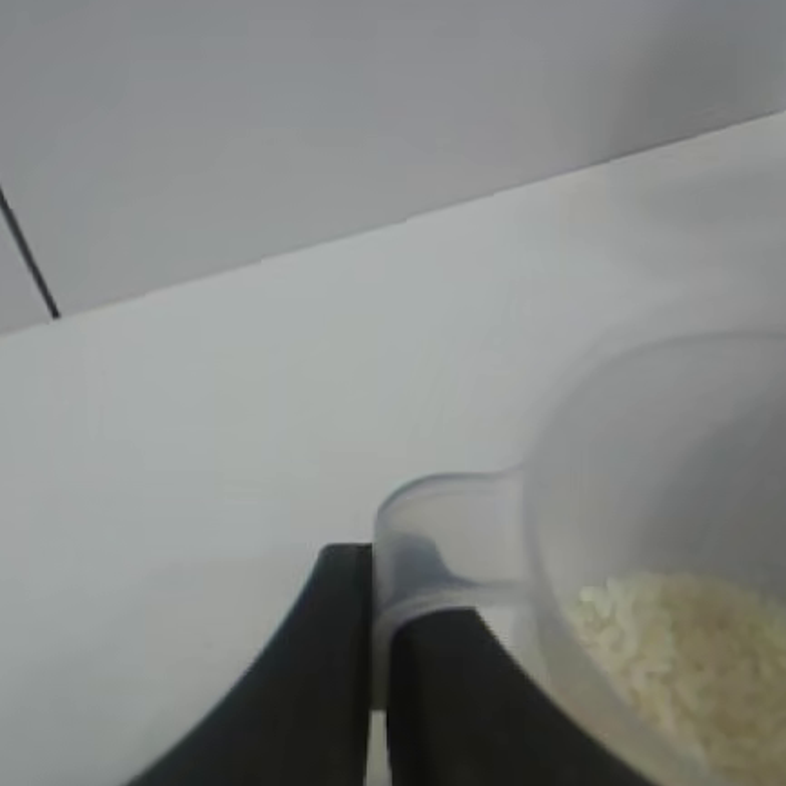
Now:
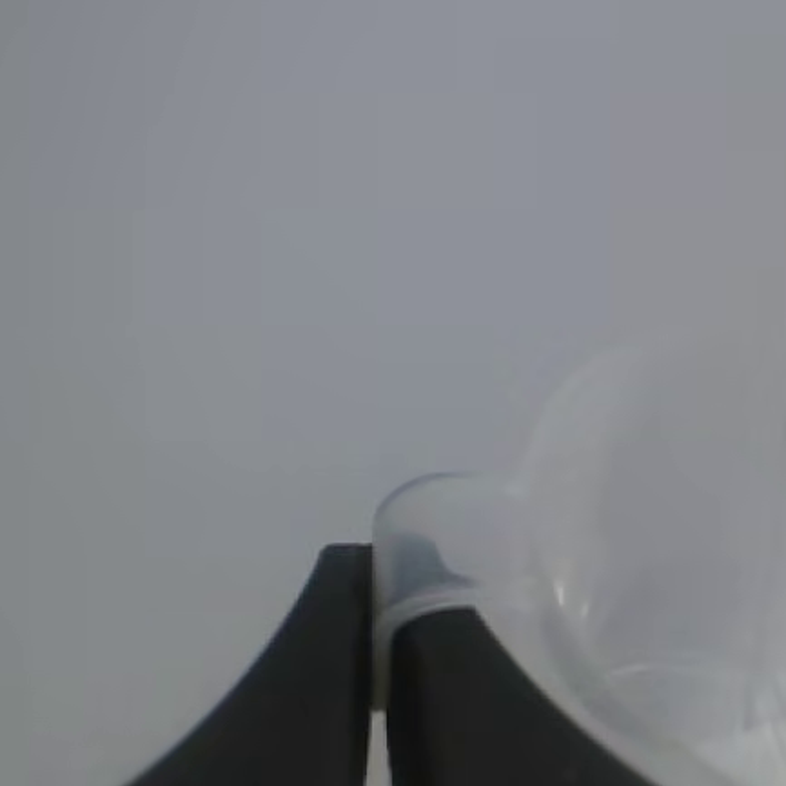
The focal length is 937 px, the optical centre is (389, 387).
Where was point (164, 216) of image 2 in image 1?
out of view
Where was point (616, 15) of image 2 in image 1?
out of view
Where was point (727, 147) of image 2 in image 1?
out of view
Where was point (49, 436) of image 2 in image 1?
out of view
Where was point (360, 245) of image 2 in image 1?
out of view
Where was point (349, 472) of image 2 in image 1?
out of view
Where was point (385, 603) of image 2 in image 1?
on the gripper
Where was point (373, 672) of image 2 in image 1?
on the gripper
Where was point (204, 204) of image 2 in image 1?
out of view
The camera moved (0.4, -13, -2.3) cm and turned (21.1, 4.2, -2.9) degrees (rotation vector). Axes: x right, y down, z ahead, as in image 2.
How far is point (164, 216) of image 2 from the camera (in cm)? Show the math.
Match in image 1: out of view, so can't triangulate
Depth by eye ~ 30.8 cm
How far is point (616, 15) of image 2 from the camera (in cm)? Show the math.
Match in image 1: out of view, so can't triangulate
Depth by eye ~ 35.8 cm
